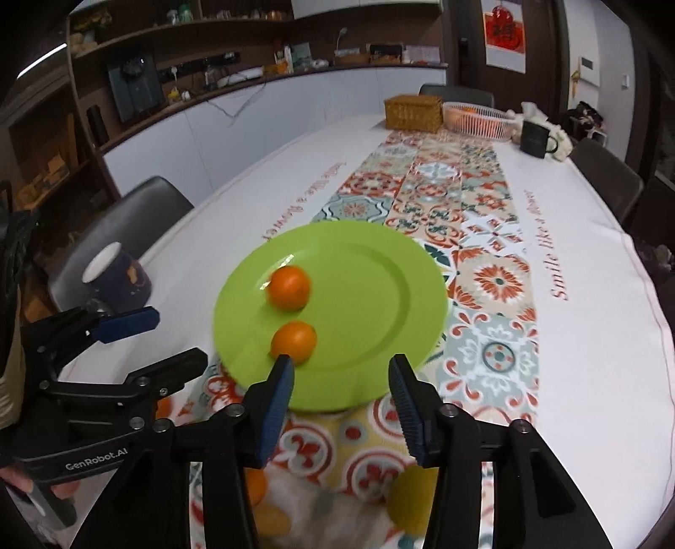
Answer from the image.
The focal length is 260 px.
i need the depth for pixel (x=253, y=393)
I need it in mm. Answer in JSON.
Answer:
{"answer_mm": 88}
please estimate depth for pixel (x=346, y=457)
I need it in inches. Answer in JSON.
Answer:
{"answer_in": 6.1}
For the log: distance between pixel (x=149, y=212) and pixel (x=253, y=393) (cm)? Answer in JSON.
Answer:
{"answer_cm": 53.1}
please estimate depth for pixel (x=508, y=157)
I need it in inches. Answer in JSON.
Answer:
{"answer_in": 19.0}
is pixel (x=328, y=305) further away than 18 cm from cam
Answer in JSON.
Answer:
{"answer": true}
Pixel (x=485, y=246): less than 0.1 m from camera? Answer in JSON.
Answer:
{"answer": false}
